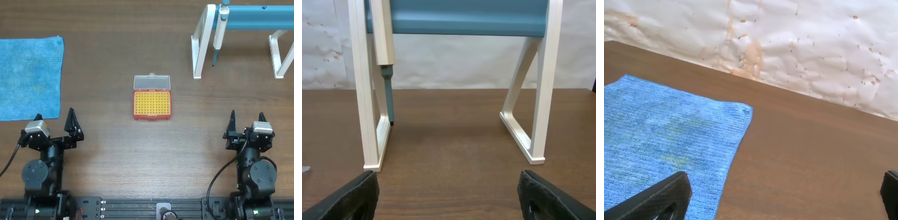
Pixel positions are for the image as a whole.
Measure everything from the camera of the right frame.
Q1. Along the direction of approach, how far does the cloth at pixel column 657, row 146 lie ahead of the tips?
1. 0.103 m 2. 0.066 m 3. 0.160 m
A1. 3. 0.160 m

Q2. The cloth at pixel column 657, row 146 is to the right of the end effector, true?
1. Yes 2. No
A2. 2. No

